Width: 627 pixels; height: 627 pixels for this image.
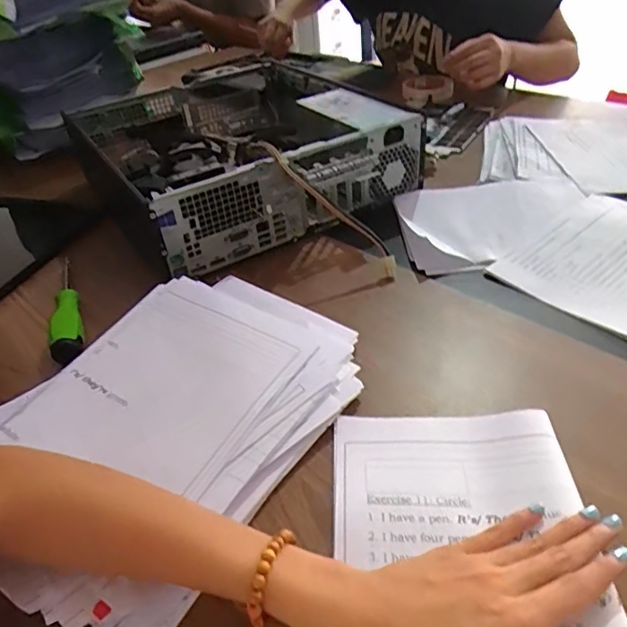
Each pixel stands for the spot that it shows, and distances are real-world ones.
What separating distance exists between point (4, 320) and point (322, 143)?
365mm

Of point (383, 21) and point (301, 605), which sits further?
point (383, 21)

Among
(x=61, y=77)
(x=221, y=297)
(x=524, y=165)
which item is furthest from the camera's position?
(x=61, y=77)

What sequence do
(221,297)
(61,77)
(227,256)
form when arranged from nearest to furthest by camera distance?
(221,297)
(227,256)
(61,77)

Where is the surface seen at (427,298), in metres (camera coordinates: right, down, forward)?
(0.108, -0.014, 0.491)

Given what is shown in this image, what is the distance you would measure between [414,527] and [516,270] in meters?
0.29

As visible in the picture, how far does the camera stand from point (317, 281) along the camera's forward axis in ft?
1.72

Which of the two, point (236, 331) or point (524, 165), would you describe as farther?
point (524, 165)

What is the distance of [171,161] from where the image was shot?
0.62 m

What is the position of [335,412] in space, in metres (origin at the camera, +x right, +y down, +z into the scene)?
(0.016, 0.072, 0.377)

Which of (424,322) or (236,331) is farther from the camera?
(424,322)

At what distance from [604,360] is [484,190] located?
282 millimetres

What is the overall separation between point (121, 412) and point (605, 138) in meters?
0.69

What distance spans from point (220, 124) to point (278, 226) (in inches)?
14.57

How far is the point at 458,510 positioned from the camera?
320 mm

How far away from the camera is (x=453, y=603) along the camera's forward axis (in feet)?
0.80

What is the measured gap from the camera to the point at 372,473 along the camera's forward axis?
342 mm

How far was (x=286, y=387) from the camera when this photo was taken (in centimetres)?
38.0

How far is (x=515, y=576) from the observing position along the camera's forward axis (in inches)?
10.29

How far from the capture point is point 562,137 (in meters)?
0.70

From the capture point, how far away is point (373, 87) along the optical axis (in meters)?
1.02

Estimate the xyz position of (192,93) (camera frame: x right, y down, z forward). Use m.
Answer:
(-0.188, -0.340, 0.806)

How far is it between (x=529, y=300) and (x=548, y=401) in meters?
0.12
